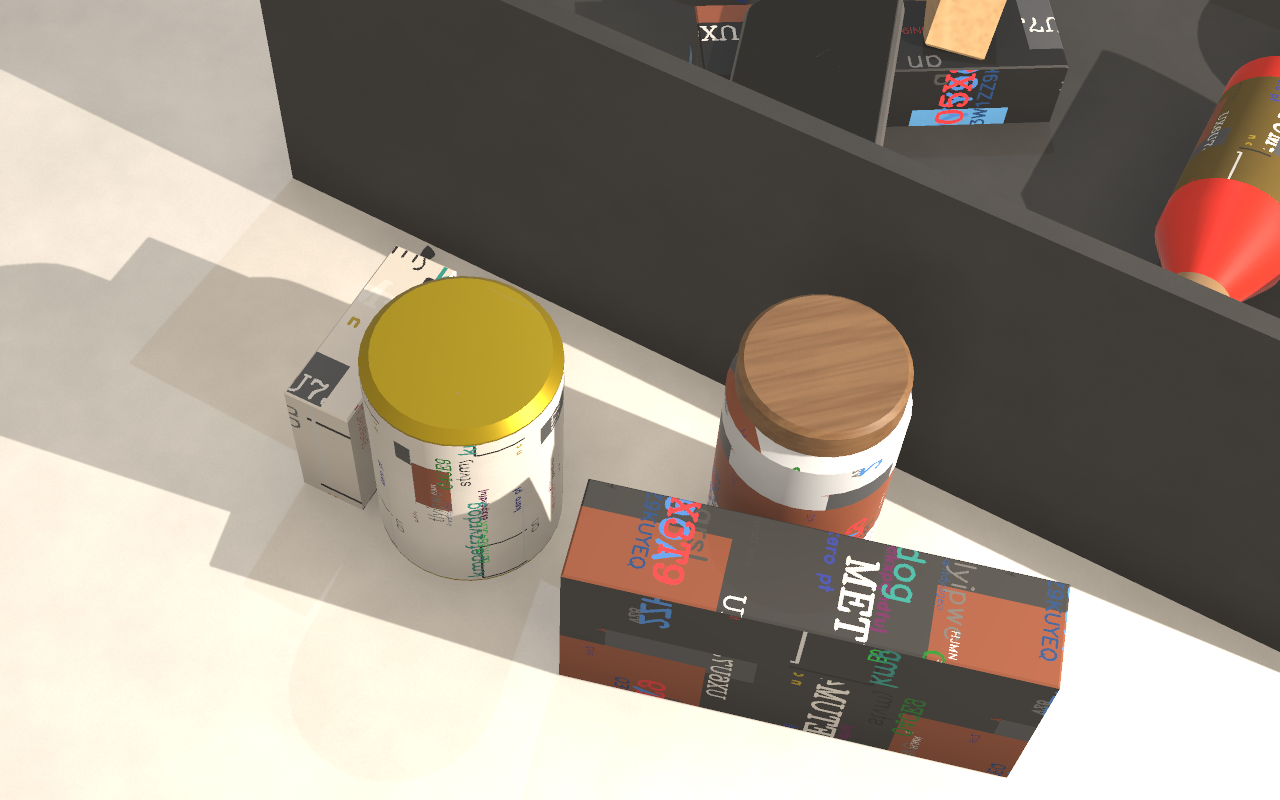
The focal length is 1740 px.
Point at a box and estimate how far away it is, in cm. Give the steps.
Position in the image: (809, 628)
Opposite edges: (561, 575), (1059, 685)
Apparent size = √((1059 − 561)² + (685 − 575)²) = 510 px
True size ≈ 17.4 cm
Depth = focal length × true size / apparent size = 1740 × 17.4 / 510 = 59.4 cm
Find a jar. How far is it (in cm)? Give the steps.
Position in the image: (814, 416)
Opposite edges: (791, 522), (840, 297)
Apparent size = √((840 − 791)² + (522 − 297)²) = 230 px
True size ≈ 8.2 cm
Depth = focal length × true size / apparent size = 1740 × 8.2 / 230 = 62.0 cm
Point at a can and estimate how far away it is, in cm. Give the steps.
Position in the image: (465, 425)
Opposite edges: (367, 428), (563, 428)
Apparent size = 563 − 367 = 196 px
True size ≈ 7.1 cm
Depth = focal length × true size / apparent size = 1740 × 7.1 / 196 = 63.0 cm
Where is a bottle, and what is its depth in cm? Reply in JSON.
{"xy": [1231, 192], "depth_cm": 74.8}
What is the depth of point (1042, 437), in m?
0.669
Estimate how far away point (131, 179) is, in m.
0.802
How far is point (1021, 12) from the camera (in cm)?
82.9
